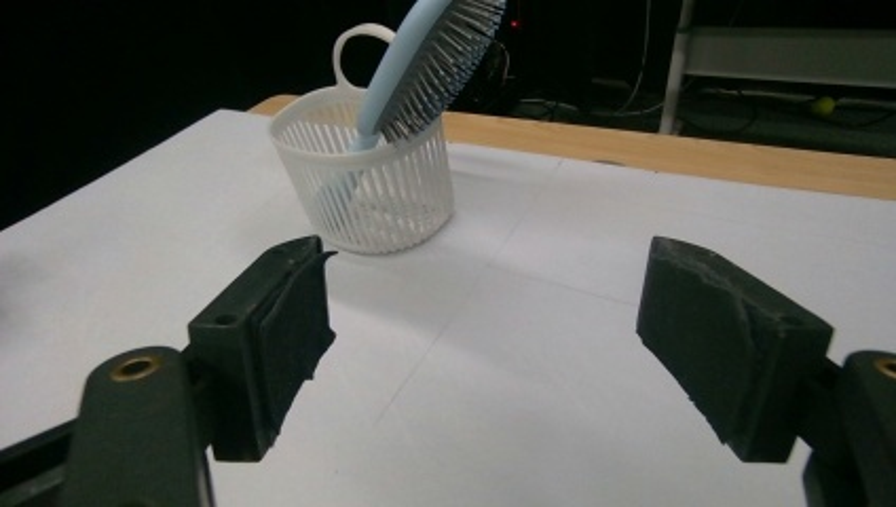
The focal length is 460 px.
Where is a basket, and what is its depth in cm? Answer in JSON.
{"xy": [375, 193], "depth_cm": 30.8}
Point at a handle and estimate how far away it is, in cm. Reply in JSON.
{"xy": [368, 28], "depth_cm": 32.7}
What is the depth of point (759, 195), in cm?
33.7
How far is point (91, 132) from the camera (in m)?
1.034
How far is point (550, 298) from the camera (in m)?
0.295
